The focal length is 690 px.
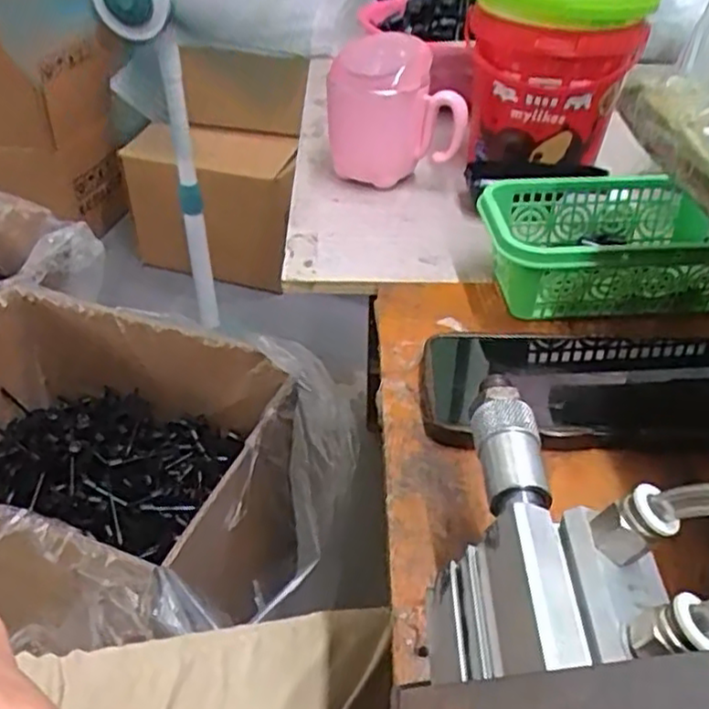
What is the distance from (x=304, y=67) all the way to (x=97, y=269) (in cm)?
57.7

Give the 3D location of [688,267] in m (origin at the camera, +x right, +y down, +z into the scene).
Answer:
(0.190, -0.050, 0.393)

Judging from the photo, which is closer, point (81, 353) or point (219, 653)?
point (219, 653)

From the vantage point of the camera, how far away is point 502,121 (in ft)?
1.748

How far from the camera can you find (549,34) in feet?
1.517

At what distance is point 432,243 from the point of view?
49.0 cm

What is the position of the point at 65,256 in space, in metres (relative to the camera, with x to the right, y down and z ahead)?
(-0.426, -0.145, 1.016)

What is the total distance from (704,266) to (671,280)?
0.019 metres

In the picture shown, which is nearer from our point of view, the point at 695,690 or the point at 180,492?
the point at 695,690

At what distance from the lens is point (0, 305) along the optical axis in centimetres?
89.4

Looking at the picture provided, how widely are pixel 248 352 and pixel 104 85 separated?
4.040 ft

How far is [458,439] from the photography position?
34.0 cm

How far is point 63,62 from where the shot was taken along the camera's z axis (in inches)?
67.58

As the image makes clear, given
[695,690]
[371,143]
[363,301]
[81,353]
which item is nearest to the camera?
[695,690]

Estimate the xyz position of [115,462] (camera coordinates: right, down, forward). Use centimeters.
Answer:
(-29.5, 13.4, 85.1)

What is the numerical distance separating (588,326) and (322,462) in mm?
307

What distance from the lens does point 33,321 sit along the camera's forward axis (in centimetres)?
91.3

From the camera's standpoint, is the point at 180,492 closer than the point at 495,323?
No

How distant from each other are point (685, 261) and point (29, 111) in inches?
62.33

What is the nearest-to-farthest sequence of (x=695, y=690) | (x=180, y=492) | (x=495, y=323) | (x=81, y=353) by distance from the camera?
(x=695, y=690) → (x=495, y=323) → (x=180, y=492) → (x=81, y=353)

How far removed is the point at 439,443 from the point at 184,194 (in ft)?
3.153

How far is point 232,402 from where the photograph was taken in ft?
2.802

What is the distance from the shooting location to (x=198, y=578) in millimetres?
632
